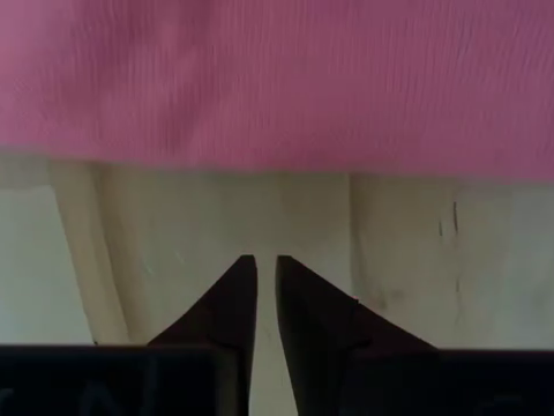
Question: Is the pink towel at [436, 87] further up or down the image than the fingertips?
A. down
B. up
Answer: B.

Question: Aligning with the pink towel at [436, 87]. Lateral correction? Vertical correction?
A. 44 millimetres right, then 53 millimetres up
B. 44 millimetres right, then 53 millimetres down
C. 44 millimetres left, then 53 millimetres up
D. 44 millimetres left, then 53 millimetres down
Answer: A.

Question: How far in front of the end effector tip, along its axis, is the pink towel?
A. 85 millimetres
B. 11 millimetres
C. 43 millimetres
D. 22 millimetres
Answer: B.

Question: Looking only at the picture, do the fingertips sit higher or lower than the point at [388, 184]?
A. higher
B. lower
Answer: B.

